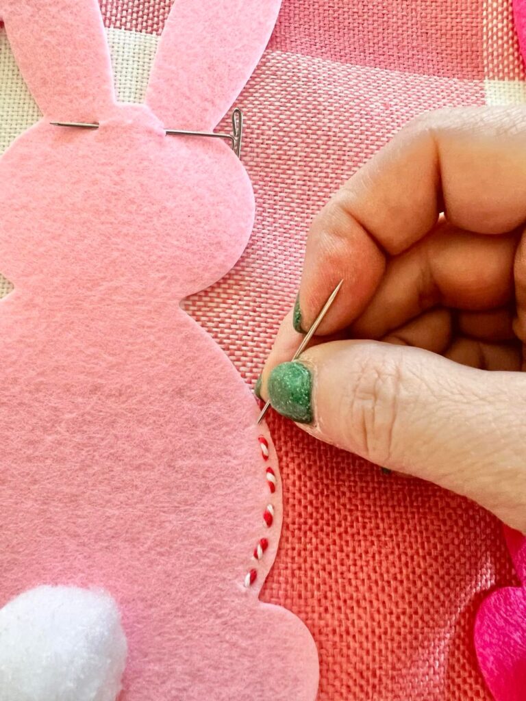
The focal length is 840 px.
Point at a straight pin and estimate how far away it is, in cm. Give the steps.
Pixel: (185, 133)
Endpoints: (50, 122), (242, 134)
Size in the image = sqrt((242 - 50)^2 + (134 - 122)^2) = 192 px
Actual size ≈ 4.0 cm
Depth = focal length * actual size / size in the image = 840 * 4.0 / 192 = 17.5 cm
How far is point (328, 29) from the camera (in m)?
0.188
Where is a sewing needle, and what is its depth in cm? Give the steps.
Pixel: (308, 337)
Endpoints: (257, 421), (342, 280)
Size in the image = sqrt((342 - 257)^2 + (421 - 280)^2) = 165 px
Actual size ≈ 2.9 cm
Depth = focal length * actual size / size in the image = 840 * 2.9 / 165 = 14.8 cm
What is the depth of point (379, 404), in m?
0.128
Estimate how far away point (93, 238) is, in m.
0.164
